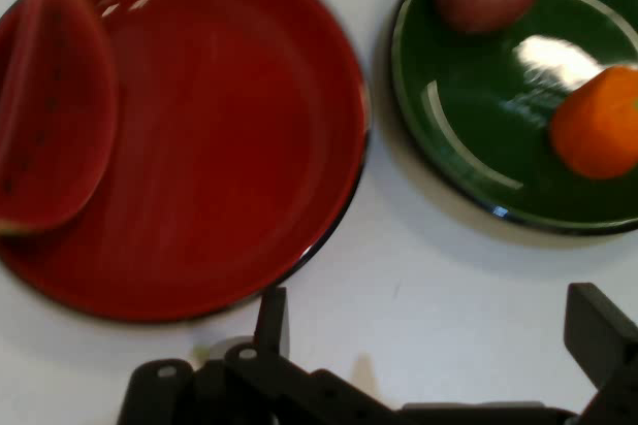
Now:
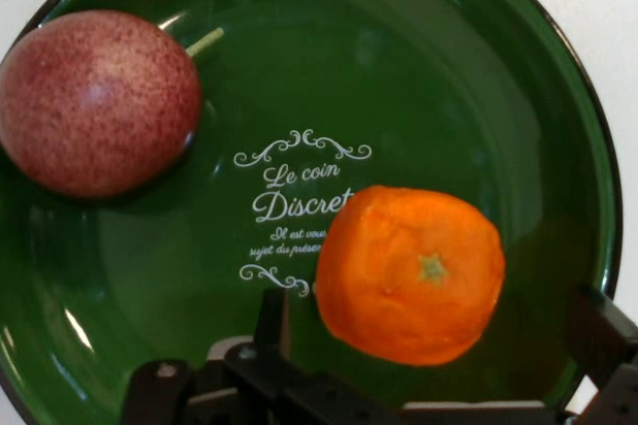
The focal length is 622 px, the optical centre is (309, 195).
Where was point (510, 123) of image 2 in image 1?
out of view
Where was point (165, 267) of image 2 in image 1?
[468, 85]
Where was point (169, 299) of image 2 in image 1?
[466, 101]
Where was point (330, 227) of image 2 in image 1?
[569, 94]
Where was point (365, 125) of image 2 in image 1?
[600, 56]
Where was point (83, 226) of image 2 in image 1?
[433, 50]
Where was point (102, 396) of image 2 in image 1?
[425, 126]
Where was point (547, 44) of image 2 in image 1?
out of view
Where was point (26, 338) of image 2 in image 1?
[404, 80]
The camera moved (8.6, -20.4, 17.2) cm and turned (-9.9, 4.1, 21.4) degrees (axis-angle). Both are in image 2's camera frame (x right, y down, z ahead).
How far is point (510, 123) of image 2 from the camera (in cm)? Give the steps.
Match in image 1: out of view, so can't triangulate
Estimated depth ≈ 24.3 cm
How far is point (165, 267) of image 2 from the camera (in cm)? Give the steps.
Match in image 1: (468, 85)
Lens distortion: small
With the camera's turn undone = (468, 85) rotated by (9.9, -4.1, -21.4) degrees = (356, -71)
Disparity in y = -71 − 267 = -338 px
Pixels from centre = -71 − 195 = -266 px
Depth = (focal length × move down − pixels from centre × move ahead) / disparity = (622 × (-20.4) − (-266) × 17.2) / (-338) = (-12688.8 − (-4575.2)) / (-338) = -8113.6 / (-338) = 24.0 cm
